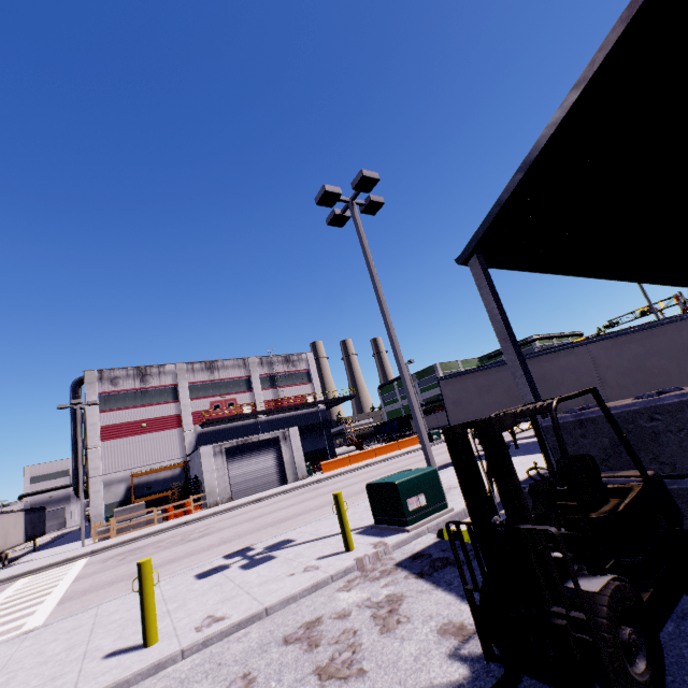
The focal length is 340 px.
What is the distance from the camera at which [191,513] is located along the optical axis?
27141mm

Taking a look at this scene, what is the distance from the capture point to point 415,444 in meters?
40.0

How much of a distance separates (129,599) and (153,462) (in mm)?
29367

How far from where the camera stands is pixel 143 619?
5.36 meters

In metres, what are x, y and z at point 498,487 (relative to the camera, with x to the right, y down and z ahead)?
(1.37, 1.28, 3.06)

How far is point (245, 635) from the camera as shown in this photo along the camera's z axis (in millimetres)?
5141

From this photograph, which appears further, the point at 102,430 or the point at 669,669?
the point at 102,430

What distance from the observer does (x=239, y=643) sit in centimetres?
496

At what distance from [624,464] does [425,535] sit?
4.34m

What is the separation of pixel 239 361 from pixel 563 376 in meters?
35.1

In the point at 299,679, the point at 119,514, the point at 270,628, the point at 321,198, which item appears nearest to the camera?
the point at 299,679

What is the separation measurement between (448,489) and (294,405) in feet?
98.9

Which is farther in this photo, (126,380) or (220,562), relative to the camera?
(126,380)

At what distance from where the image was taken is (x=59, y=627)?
7.38 metres

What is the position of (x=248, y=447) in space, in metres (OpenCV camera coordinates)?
(-8.60, 9.37, 31.08)

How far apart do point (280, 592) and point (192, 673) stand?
5.83 ft

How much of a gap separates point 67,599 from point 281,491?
16267mm

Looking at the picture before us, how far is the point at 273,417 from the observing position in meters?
41.2

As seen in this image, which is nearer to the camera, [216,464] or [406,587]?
[406,587]

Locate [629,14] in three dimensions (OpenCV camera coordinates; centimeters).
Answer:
(416, -480, 502)

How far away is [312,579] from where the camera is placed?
6.27 m

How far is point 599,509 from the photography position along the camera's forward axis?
11.7 feet

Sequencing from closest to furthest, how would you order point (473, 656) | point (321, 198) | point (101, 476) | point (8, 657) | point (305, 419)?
point (473, 656), point (8, 657), point (321, 198), point (101, 476), point (305, 419)
